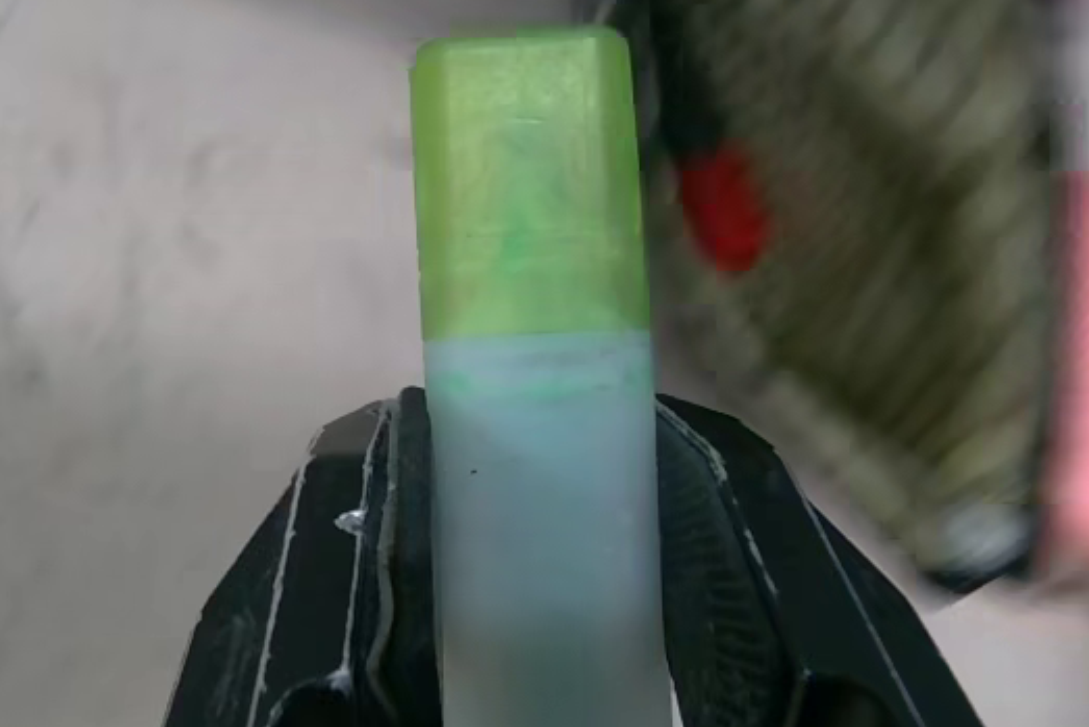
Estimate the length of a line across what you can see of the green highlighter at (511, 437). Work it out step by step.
Actual span: about 2.2 cm
Edge pixels: (434, 441), (652, 431)
Span in the image = sqrt((652 - 434)^2 + (441 - 431)^2) = 218 px
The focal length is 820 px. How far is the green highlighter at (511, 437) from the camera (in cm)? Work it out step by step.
Depth = focal length * actual span / span in the image = 820 * 2.2 / 218 = 8.3 cm
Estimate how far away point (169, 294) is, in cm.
16.6
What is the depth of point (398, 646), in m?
0.064
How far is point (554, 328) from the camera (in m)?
0.081
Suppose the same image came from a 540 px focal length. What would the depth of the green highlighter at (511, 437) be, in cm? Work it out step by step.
Depth = focal length * actual span / span in the image = 540 * 2.2 / 218 = 5.4 cm
